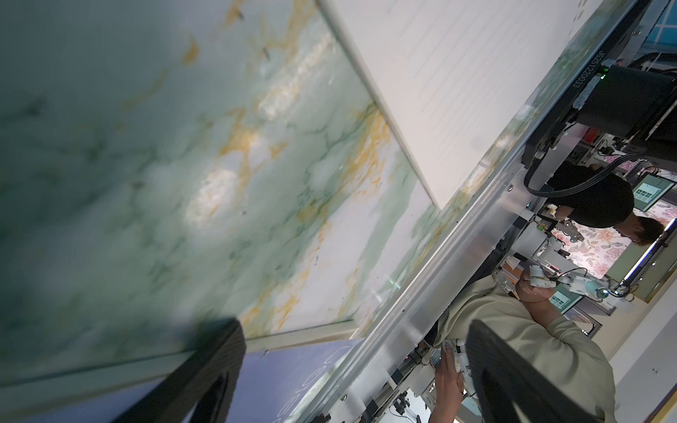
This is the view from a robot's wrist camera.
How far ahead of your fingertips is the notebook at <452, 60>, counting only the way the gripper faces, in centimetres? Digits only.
4.0
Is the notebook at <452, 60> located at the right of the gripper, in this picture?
yes
